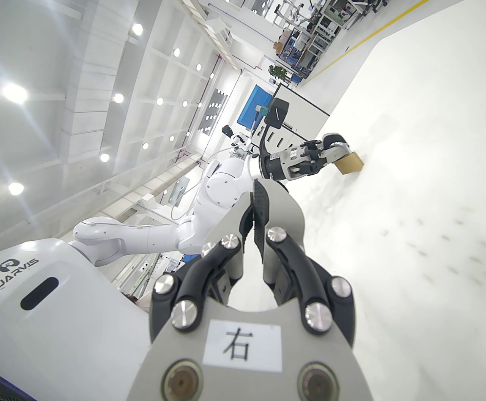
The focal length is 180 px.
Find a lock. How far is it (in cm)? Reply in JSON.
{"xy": [350, 163], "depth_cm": 29.6}
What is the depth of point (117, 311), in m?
0.369
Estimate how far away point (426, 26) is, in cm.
27.9
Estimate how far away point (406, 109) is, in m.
0.249
